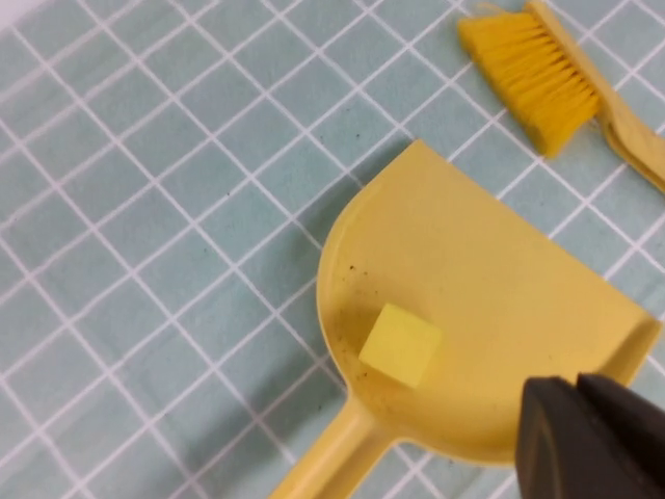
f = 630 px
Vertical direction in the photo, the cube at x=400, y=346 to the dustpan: up.
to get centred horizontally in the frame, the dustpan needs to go left.
